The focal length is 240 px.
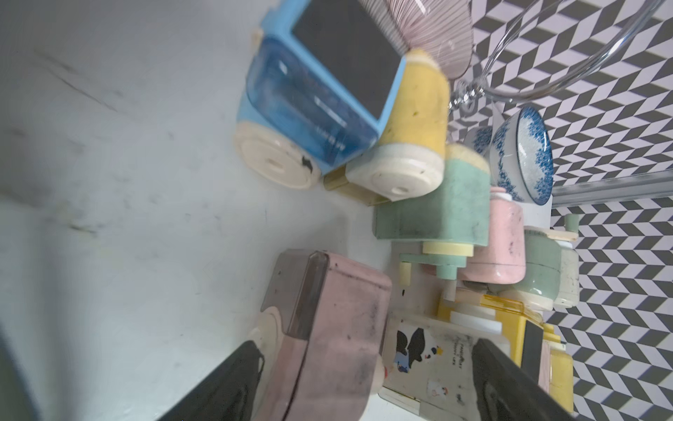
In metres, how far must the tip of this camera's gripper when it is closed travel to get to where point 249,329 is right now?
0.090

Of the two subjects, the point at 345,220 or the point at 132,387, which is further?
the point at 345,220

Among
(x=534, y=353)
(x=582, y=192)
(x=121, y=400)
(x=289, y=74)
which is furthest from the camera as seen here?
(x=582, y=192)

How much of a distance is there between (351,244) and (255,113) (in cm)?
12.9

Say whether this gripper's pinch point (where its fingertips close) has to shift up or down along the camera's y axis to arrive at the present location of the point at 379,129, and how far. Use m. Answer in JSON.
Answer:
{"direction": "up", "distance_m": 0.089}

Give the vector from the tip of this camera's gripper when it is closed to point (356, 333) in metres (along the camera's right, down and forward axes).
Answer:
(0.003, 0.008, 0.031)

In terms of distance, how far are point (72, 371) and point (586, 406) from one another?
0.856 m

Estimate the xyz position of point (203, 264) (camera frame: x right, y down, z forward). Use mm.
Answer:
(-85, 29, 144)

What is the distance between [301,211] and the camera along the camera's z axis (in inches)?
7.29

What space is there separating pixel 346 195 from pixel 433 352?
13.3cm

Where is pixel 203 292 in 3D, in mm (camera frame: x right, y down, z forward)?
(-84, 45, 143)

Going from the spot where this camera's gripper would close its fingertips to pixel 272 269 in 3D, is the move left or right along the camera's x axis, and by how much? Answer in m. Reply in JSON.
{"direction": "left", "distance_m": 0.054}

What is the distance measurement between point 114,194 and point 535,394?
7.45 inches

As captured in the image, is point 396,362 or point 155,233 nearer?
point 155,233

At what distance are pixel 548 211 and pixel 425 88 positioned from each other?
2.068 ft

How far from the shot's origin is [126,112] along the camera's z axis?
0.427 ft

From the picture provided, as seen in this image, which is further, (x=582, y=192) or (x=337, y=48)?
(x=582, y=192)

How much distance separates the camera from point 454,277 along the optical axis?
18.3cm

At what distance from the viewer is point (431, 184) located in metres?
0.148

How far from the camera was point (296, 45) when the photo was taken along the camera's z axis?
9.1 centimetres

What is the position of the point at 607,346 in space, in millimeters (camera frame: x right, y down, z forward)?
(589, 275, 521)

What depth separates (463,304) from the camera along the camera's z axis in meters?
0.214

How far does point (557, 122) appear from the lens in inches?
18.07

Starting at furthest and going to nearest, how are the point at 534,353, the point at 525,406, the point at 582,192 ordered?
the point at 582,192
the point at 534,353
the point at 525,406

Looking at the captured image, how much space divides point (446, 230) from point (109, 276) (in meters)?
0.198

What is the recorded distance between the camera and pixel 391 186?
0.157 metres

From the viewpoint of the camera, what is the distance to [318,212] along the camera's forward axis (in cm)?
19.3
